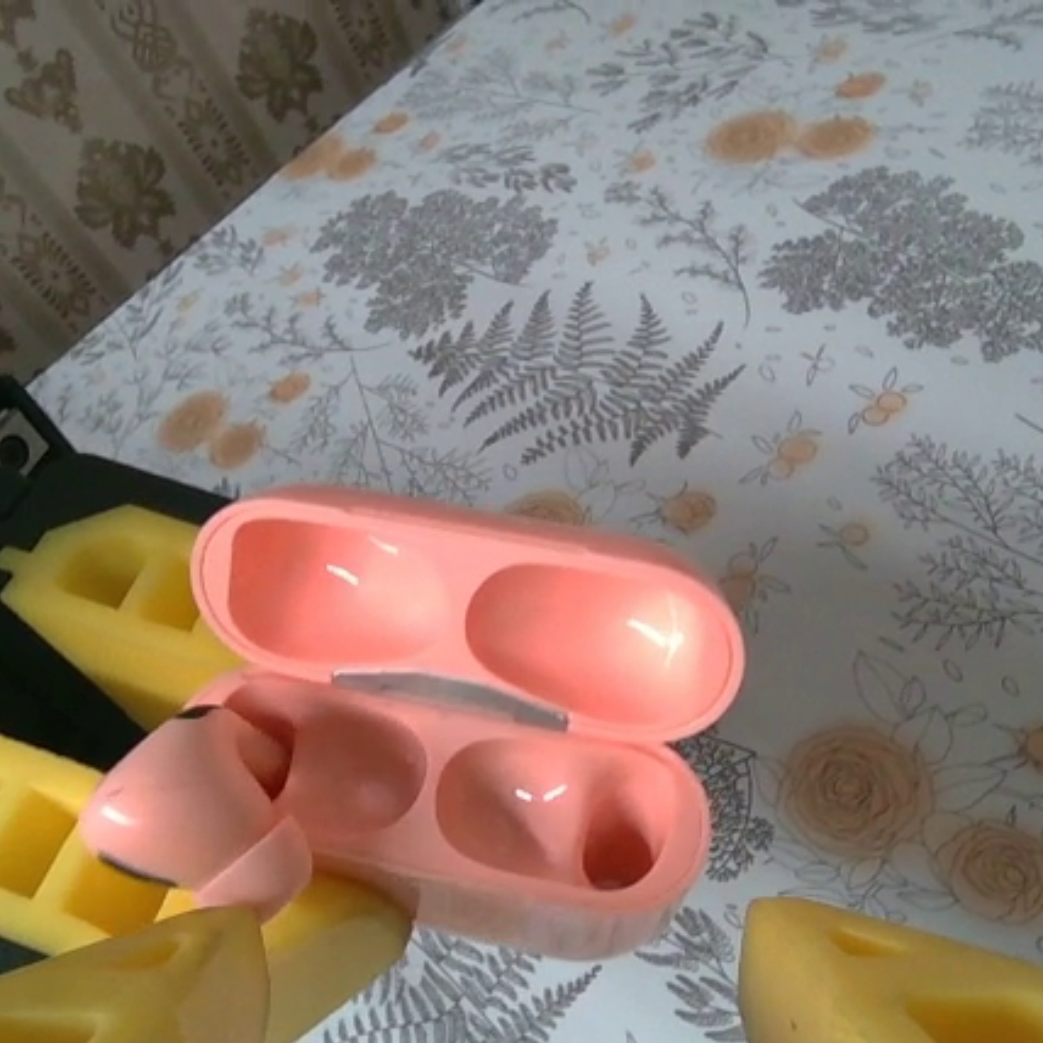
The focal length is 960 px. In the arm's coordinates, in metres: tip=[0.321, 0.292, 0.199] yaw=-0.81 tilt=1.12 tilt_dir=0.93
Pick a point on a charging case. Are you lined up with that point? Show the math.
Charging case: at (544, 820)
Spot straight below the gripper: (535, 973)
Gap right in the image ≈ 0.003 m
Gap up in the image ≈ 0.015 m
Image right, in the arm's axes = (cos(yaw), sin(yaw)) = (cos(-0.81), sin(-0.81)) = (0.689, -0.724)
Image up, in the arm's axes = (-sin(yaw), cos(yaw)) = (0.724, 0.689)
Move = gap right × image right + gap up × image up = 0.003 × (0.689, -0.724) + 0.015 × (0.724, 0.689) = (0.013, 0.008) m
Goal = tip + move = (0.321, 0.292) + (0.013, 0.008) = (0.334, 0.300) m
Distance to move = √(0.013² + 0.008²) = 0.015 m
Lined up (within 0.02 m)? 0.015 < 0.02, so yes
